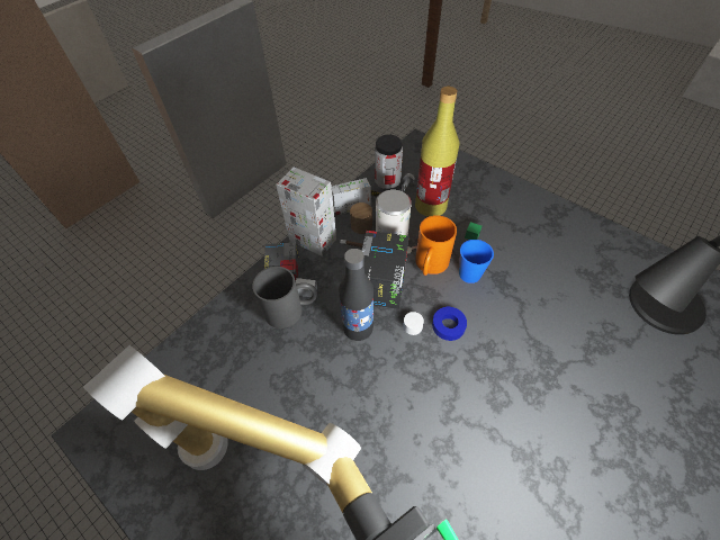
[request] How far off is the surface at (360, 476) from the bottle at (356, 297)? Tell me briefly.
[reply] I'd say 0.275 metres.
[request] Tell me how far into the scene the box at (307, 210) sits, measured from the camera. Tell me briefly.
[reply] I'd estimate 0.859 metres.
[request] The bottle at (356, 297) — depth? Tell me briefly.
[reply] Looks like 0.721 metres.
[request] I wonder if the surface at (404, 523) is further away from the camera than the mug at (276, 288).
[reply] No.
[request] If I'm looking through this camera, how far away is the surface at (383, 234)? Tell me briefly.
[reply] Around 0.867 metres.
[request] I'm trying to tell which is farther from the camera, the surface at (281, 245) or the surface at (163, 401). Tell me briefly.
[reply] My answer is the surface at (281, 245).
